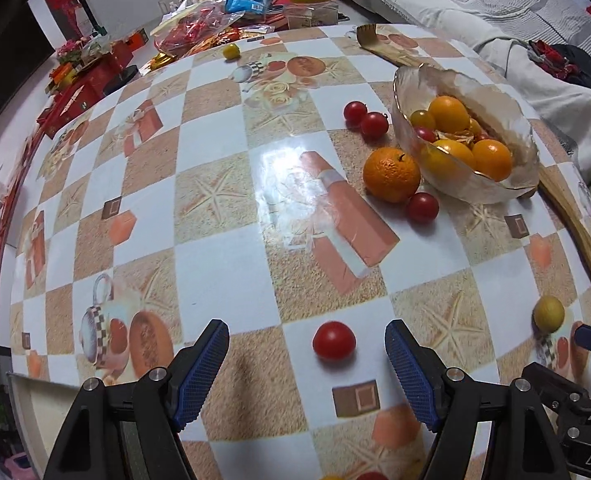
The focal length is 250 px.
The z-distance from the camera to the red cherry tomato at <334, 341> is 11.6 centimeters.
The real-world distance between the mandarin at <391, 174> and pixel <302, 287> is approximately 8.5 centimeters.
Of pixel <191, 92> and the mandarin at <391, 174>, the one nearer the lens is the mandarin at <391, 174>.
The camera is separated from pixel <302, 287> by 14.5 centimeters.
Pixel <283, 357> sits 13.1 centimeters from the camera.
